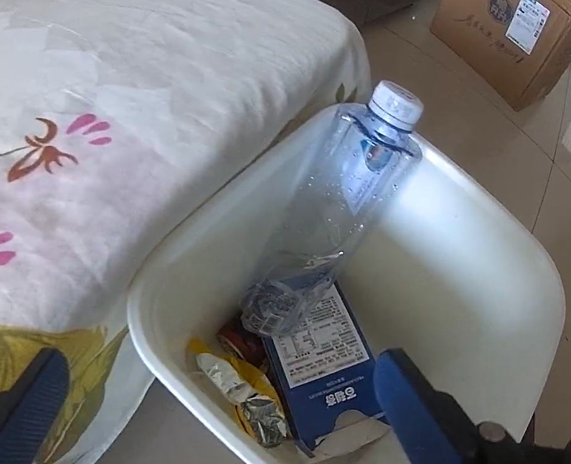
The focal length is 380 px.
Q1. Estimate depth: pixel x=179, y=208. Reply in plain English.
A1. It's about 0.147 m away.

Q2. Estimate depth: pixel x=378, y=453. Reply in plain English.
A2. It's about 0.303 m away.

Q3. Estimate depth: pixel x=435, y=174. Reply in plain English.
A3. It's about 0.256 m away.

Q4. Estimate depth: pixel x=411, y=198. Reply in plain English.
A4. It's about 0.283 m away.

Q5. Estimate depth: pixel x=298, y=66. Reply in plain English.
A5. It's about 0.194 m away.

